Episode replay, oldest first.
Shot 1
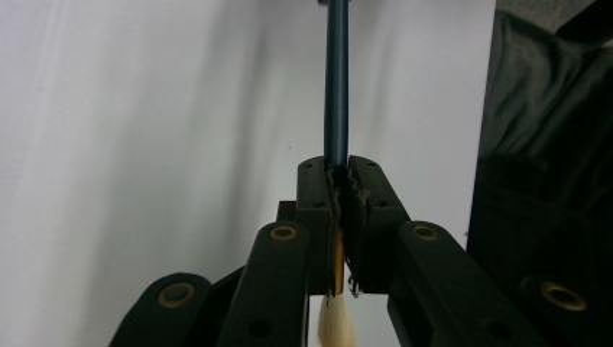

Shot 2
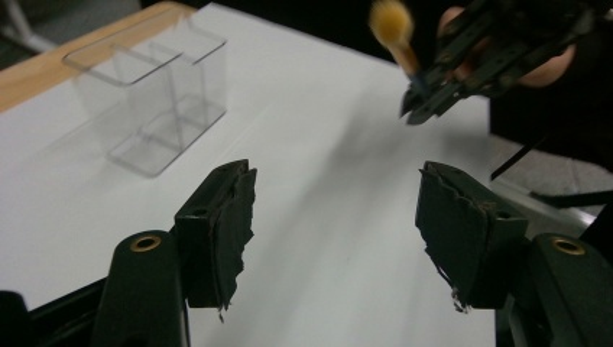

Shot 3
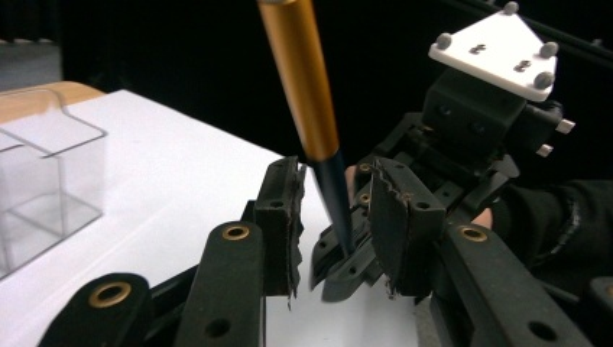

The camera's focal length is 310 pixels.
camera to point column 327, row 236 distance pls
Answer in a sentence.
Along the camera's viewing axis, point column 327, row 236 is 0.144 metres out.
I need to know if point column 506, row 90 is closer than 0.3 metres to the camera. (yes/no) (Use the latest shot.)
yes
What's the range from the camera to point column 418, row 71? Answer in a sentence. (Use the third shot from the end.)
Relative to the camera, point column 418, row 71 sits at a depth of 0.215 metres.
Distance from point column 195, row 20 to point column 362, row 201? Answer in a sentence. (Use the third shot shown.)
The distance from point column 362, row 201 to point column 195, row 20 is 0.780 metres.
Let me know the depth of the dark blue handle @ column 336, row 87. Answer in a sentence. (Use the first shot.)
Looking through the camera, the dark blue handle @ column 336, row 87 is about 0.104 metres away.
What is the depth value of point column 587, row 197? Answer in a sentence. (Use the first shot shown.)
From where the picture was taken, point column 587, row 197 is about 0.223 metres away.
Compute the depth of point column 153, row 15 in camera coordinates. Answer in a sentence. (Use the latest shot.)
The distance between the lens and point column 153, row 15 is 0.842 metres.
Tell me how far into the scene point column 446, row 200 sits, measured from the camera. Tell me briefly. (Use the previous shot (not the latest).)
Point column 446, row 200 sits 0.085 metres from the camera.
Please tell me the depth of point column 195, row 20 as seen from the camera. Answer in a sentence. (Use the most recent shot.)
Point column 195, row 20 appears at a camera distance of 0.770 metres.
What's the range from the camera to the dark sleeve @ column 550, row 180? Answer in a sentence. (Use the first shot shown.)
In camera coordinates, the dark sleeve @ column 550, row 180 has a depth of 0.237 metres.
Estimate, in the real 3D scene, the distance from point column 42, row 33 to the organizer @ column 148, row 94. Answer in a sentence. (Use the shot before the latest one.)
The vector from point column 42, row 33 to the organizer @ column 148, row 94 has a length of 1.844 metres.
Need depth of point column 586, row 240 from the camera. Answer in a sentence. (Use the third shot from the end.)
Point column 586, row 240 appears at a camera distance of 0.217 metres.
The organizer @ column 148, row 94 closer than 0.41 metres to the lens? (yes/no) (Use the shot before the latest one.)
yes
